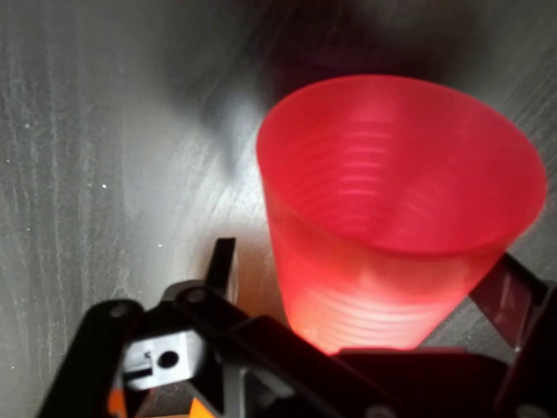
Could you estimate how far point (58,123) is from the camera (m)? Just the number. 0.152
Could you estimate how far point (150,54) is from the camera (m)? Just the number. 0.139
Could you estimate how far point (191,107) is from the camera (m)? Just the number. 0.151
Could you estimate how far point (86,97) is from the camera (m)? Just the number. 0.147
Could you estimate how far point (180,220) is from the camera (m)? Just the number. 0.184
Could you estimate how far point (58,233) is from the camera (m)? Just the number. 0.184
